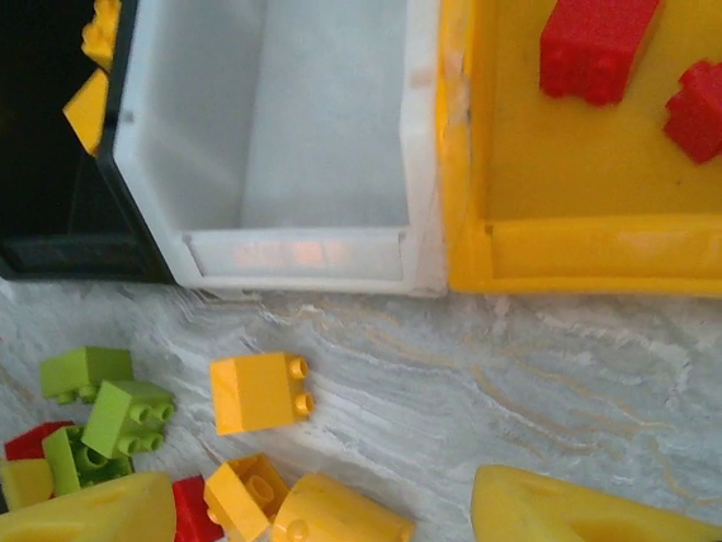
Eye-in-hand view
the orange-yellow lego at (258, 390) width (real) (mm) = 39
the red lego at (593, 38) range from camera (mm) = 170
